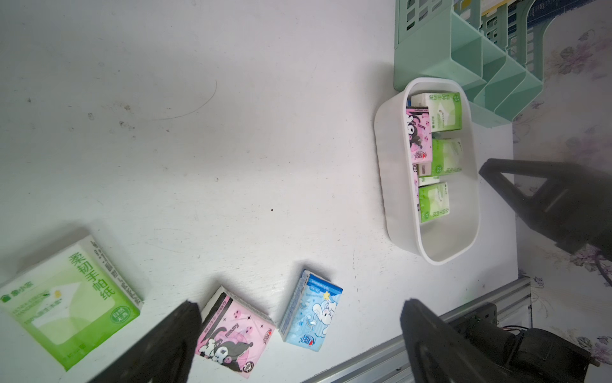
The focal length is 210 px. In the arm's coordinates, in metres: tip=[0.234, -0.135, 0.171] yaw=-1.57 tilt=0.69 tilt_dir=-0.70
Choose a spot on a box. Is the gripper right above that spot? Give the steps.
Box: pixel (311, 310)
Going straight down, the gripper lands at: (233, 243)
Error right in the picture ≈ 0.083 m
Error up in the picture ≈ -0.076 m
Picture right, in the arm's axes = (cos(yaw), sin(yaw)) = (cos(-1.57), sin(-1.57)) = (0.001, -1.000)
Picture up, in the arm's axes = (-sin(yaw), cos(yaw)) = (1.000, 0.001)
Move = error right * picture right + error up * picture up = 0.083 * (0.001, -1.000) + (-0.076) * (1.000, 0.001) = (-0.076, -0.083) m
New position = tip + move = (0.234, -0.135) + (-0.076, -0.083) = (0.158, -0.218) m
Distance to move = sqrt((-0.076)^2 + (-0.083)^2) = 0.113 m
Lined up (within 0.02 m)? 0.113 >= 0.02, so no
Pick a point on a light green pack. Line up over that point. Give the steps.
Light green pack: pixel (71, 299)
Going straight down, the gripper lands at: (233, 243)
Error right in the picture ≈ -0.121 m
Error up in the picture ≈ -0.024 m
Picture right, in the arm's axes = (cos(yaw), sin(yaw)) = (cos(-1.57), sin(-1.57)) = (0.001, -1.000)
Picture up, in the arm's axes = (-sin(yaw), cos(yaw)) = (1.000, 0.001)
Move = error right * picture right + error up * picture up = -0.121 * (0.001, -1.000) + (-0.024) * (1.000, 0.001) = (-0.024, 0.121) m
New position = tip + move = (0.234, -0.135) + (-0.024, 0.121) = (0.210, -0.014) m
Distance to move = sqrt((-0.024)^2 + 0.121^2) = 0.123 m
Lined up before moving (within 0.02 m)? 0.123 >= 0.02, so no
